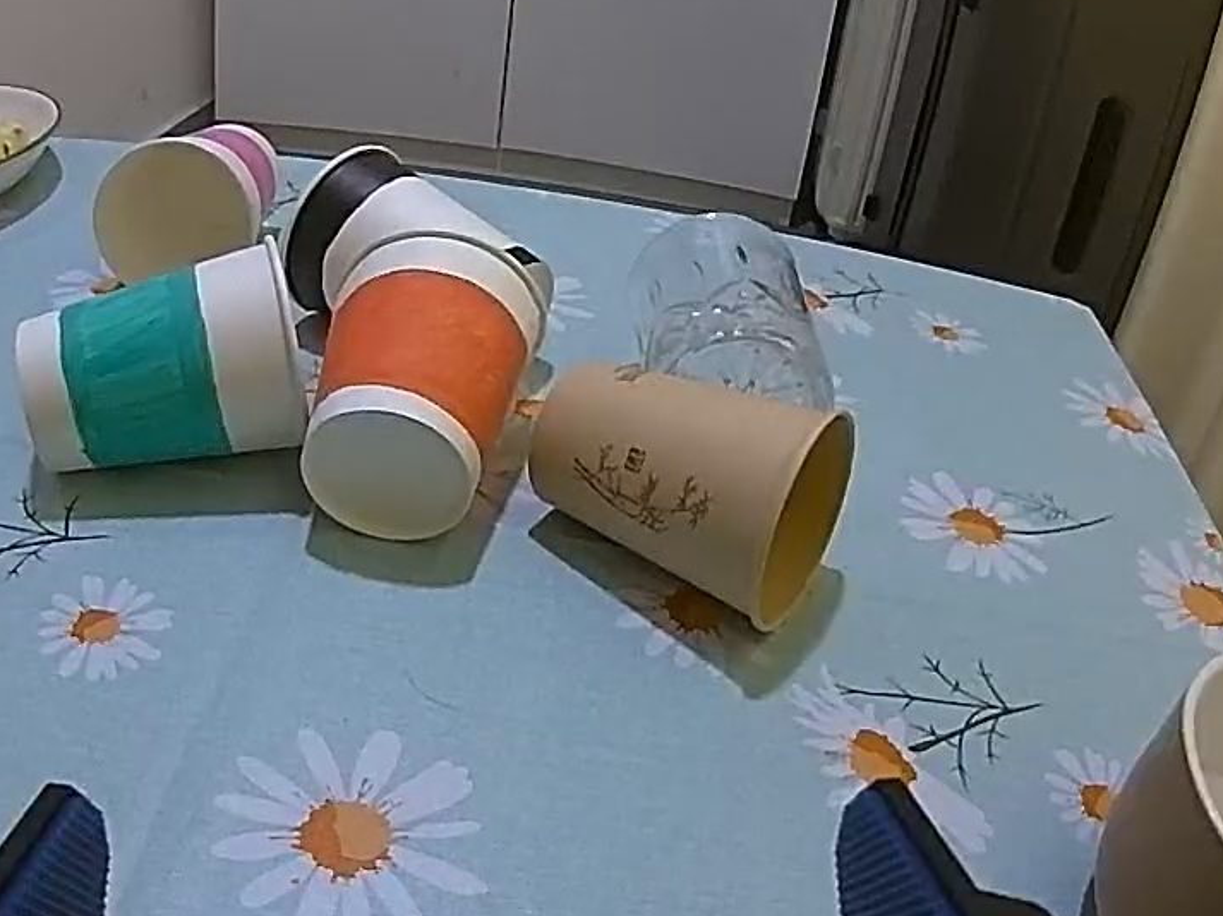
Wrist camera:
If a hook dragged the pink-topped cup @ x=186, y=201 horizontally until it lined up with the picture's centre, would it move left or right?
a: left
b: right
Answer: b
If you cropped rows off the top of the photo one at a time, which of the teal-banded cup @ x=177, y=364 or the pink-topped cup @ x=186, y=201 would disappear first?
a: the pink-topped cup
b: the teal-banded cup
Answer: a
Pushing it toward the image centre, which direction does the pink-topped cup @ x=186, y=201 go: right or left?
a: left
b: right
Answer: b
